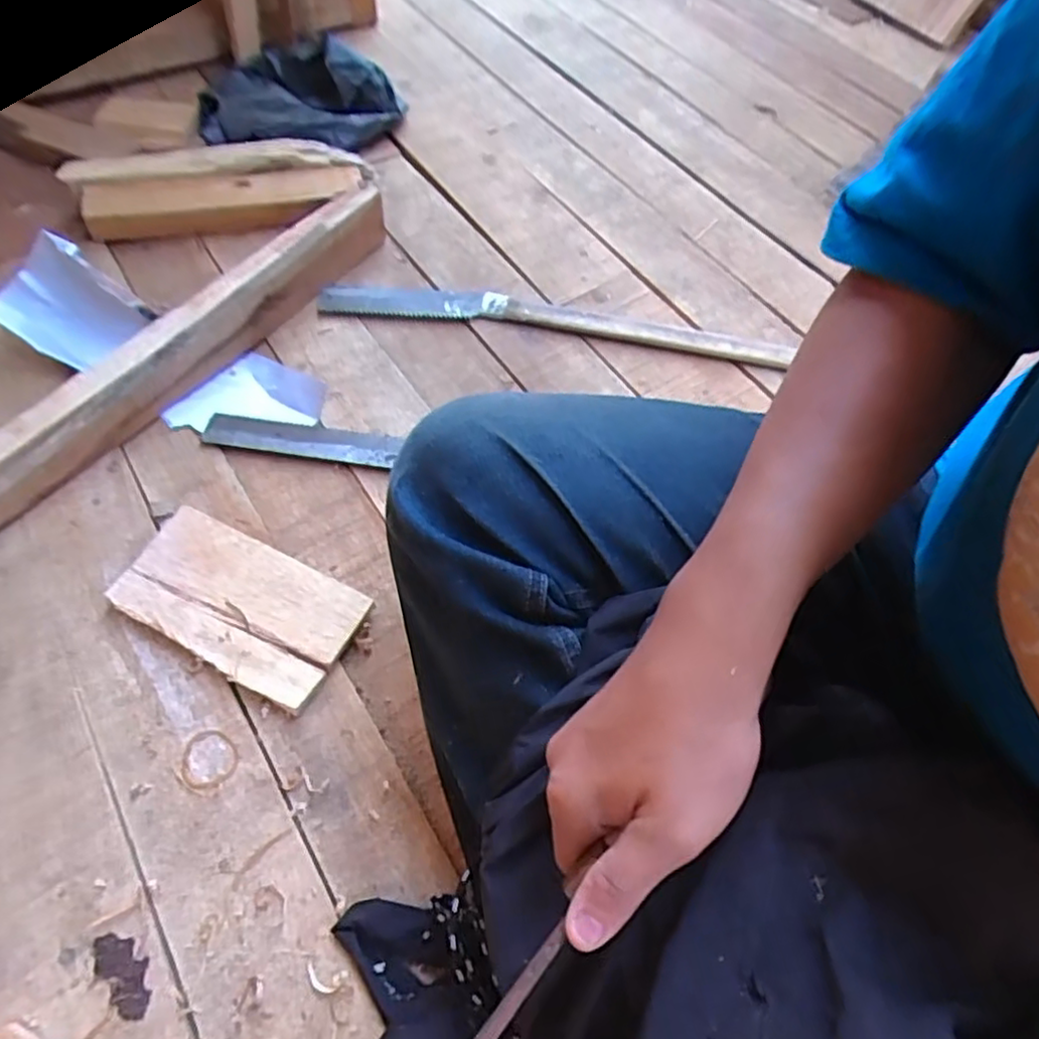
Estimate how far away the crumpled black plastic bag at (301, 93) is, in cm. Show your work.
Endpoints: (199, 95), (407, 107)
True span ≈ 27.4 cm
Span in pixels = sqrt((407 - 199)^2 + (107 - 95)^2) = 208 px
Focal length ≈ 690 px
Distance from the camera = focal length * true span / span in pixels = 690 * 27.4 / 208 = 90.9 cm
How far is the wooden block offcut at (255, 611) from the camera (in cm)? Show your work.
Endpoints: (145, 547), (337, 661)
True span ≈ 16.9 cm
Span in pixels = sqrt((337 - 145)^2 + (661 - 547)^2) = 223 px
Distance from the camera = focal length * true span / span in pixels = 690 * 16.9 / 223 = 52.3 cm
